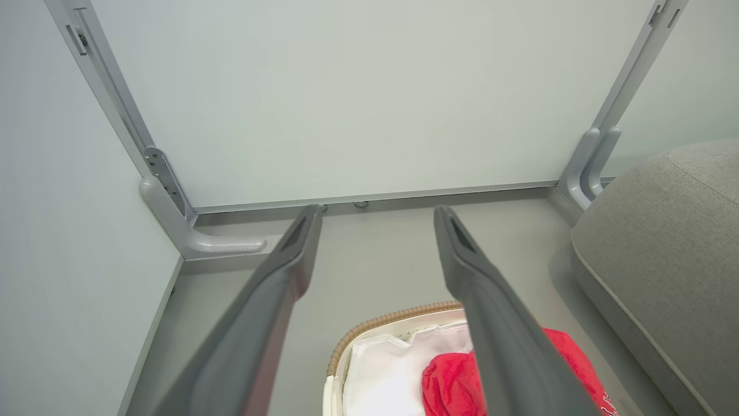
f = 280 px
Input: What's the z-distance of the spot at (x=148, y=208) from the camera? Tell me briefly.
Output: From the viewpoint of this photo, the spot at (x=148, y=208) is 436 mm away.
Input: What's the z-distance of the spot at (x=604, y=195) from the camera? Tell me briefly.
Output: From the viewpoint of this photo, the spot at (x=604, y=195) is 490 mm away.
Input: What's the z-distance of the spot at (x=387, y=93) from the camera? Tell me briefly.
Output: From the viewpoint of this photo, the spot at (x=387, y=93) is 528 mm away.
